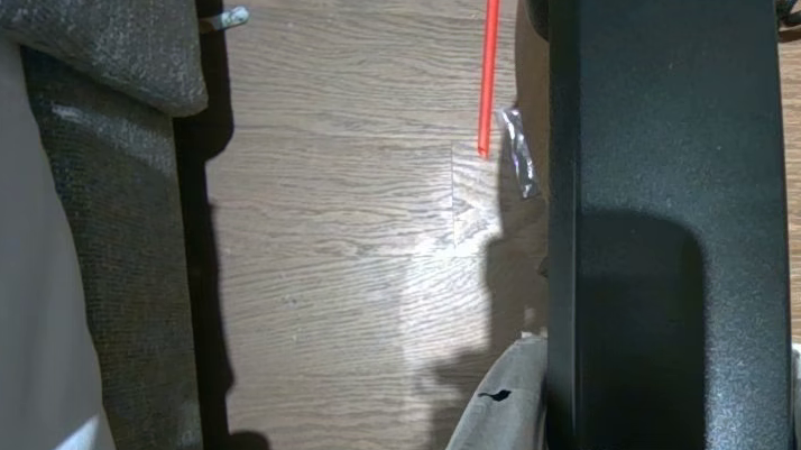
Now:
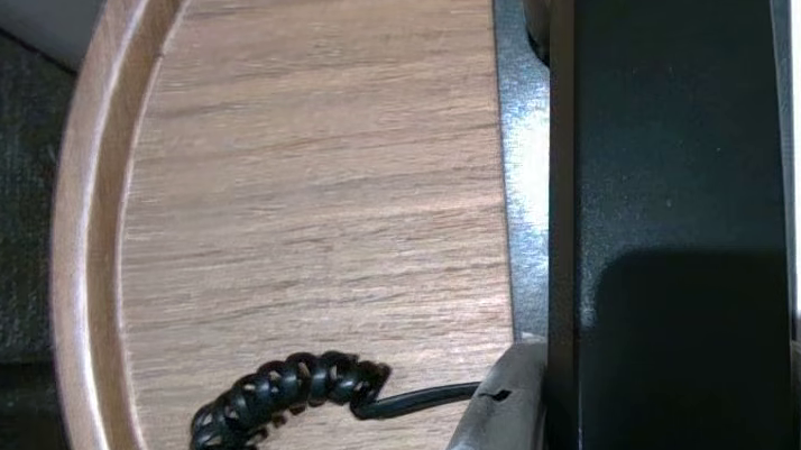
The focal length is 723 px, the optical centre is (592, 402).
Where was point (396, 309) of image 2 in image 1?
out of view
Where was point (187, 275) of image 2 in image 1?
out of view
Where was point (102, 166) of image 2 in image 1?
out of view
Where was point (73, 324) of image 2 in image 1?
out of view
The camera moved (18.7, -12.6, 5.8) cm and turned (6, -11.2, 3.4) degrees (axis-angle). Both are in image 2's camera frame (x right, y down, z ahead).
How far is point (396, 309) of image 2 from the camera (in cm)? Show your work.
Match in image 1: out of view, so can't triangulate
Depth ≈ 21.7 cm
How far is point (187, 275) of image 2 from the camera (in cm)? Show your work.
Match in image 1: out of view, so can't triangulate
Depth ≈ 21.9 cm
